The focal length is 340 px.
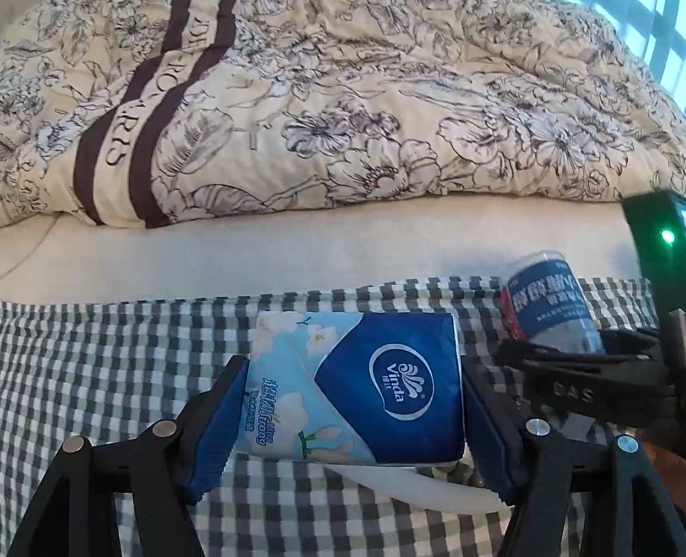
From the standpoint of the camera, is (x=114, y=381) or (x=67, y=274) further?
(x=67, y=274)

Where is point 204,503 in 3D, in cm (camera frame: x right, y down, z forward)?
(-8.3, 13.5, 15.8)

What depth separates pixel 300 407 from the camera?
9.3 cm

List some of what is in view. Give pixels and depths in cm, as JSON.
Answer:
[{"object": "cream mattress", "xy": [253, 249], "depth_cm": 29.7}, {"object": "floral quilt", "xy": [308, 89], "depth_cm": 36.3}, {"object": "checkered cloth", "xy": [88, 381], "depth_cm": 20.1}]

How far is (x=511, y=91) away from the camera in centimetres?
35.6

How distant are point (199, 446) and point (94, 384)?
0.695 feet

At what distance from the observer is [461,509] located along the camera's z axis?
152 millimetres

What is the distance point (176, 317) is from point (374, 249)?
0.17 meters

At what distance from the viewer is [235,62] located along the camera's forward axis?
409 millimetres

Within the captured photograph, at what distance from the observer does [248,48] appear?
0.45 metres

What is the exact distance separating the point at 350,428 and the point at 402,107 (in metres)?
0.32

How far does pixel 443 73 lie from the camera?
38.8 centimetres

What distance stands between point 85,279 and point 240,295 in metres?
0.18

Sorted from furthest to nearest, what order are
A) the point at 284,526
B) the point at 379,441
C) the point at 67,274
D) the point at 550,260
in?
the point at 67,274 → the point at 550,260 → the point at 284,526 → the point at 379,441

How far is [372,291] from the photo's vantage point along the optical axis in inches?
10.04

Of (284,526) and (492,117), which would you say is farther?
(492,117)

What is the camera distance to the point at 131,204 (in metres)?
0.31

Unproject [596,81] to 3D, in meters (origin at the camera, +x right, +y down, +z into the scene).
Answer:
(0.403, -0.313, 0.357)
